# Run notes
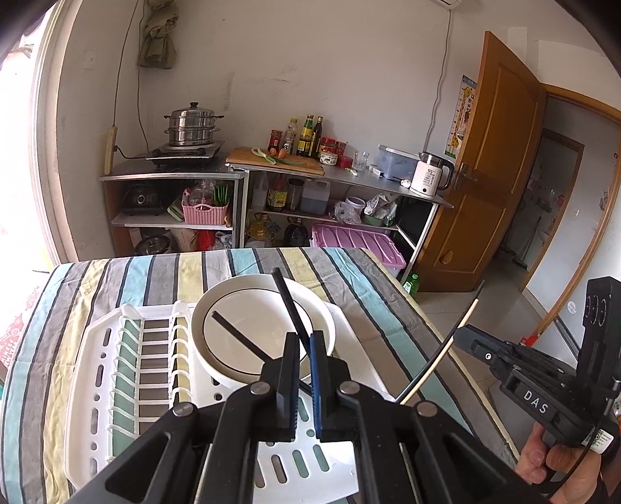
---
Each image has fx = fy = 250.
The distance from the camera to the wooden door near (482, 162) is 120.5 cm.
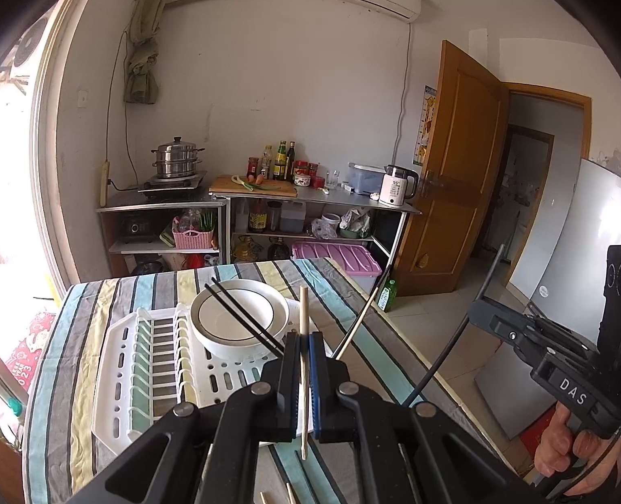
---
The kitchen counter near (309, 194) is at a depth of 132.7 cm.
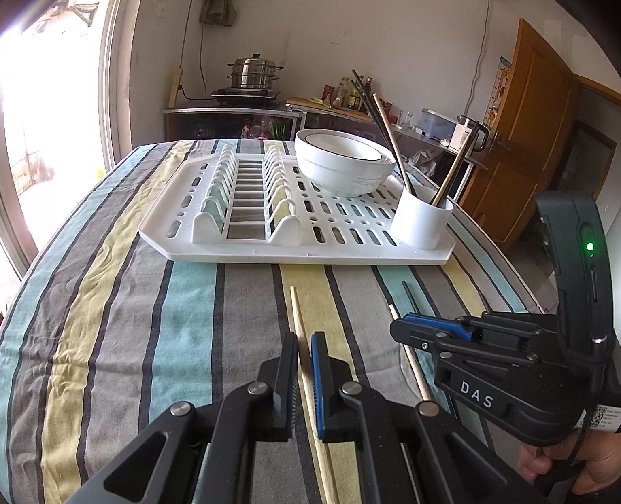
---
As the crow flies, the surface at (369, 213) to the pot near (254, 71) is 121.5 cm.
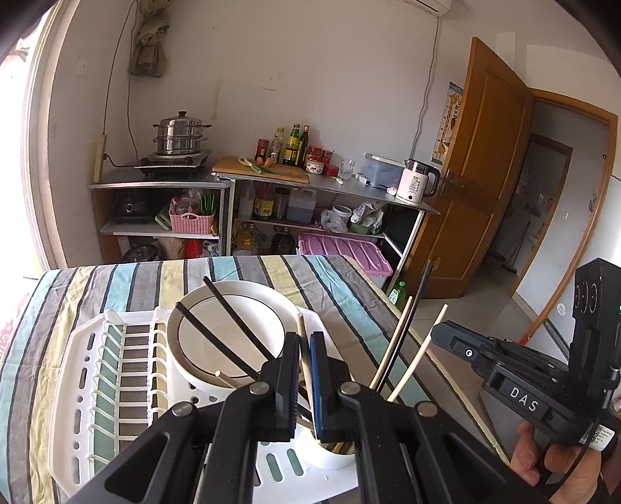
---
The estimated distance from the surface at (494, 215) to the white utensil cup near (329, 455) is 201.1 cm.
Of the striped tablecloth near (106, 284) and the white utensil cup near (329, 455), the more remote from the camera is the striped tablecloth.
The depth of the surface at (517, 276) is 293.3 cm.
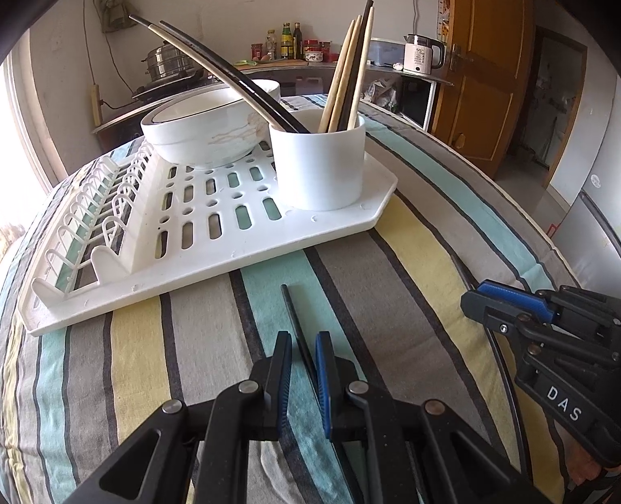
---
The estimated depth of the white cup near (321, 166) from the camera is 15.3 cm.
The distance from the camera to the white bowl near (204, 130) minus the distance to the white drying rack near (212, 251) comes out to 2.6 cm.
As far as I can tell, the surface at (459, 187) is 23.6 cm from the camera.
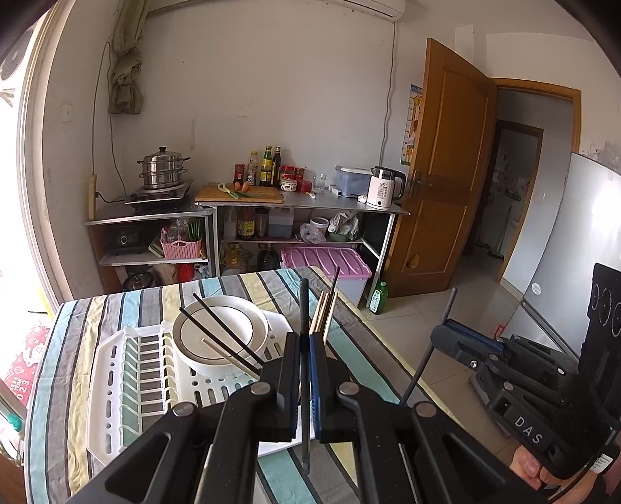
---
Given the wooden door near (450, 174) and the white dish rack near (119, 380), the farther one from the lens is the wooden door.
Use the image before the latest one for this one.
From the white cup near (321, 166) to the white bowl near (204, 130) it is 11.4 cm.
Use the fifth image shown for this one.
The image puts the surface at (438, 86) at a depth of 103.3 cm.
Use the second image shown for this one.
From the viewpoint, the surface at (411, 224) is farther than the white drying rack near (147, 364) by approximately 124.8 cm.
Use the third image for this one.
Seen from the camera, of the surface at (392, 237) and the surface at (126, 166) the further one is the surface at (126, 166).
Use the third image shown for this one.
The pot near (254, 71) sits 104.8 cm from the camera.
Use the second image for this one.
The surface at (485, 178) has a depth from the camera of 153.5 cm.
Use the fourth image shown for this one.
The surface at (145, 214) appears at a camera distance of 106.6 cm.
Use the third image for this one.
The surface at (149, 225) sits 22.3 cm from the camera.
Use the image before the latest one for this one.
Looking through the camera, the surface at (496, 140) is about 134.7 cm away.
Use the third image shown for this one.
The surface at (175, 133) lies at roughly 116.5 cm from the camera.
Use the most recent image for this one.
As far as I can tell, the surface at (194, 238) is 119.2 cm from the camera.
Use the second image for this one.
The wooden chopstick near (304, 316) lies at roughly 13.9 cm from the camera.
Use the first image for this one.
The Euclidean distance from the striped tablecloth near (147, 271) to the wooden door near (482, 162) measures 170.4 cm.
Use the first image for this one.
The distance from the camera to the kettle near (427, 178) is 116.2 cm.
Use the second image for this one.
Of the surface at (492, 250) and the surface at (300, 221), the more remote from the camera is the surface at (492, 250).
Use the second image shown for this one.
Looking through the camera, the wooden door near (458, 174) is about 145.8 cm away.
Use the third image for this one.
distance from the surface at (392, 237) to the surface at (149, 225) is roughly 28.5 cm
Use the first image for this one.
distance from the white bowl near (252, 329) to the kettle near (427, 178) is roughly 121.9 cm
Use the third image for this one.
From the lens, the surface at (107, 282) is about 17.6 cm away.
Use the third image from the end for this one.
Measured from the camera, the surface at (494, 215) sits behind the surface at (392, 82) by 23.5 cm.
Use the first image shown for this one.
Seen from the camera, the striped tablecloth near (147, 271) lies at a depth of 37.9 cm.
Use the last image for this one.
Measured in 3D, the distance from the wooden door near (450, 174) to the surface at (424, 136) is 36.6 cm.
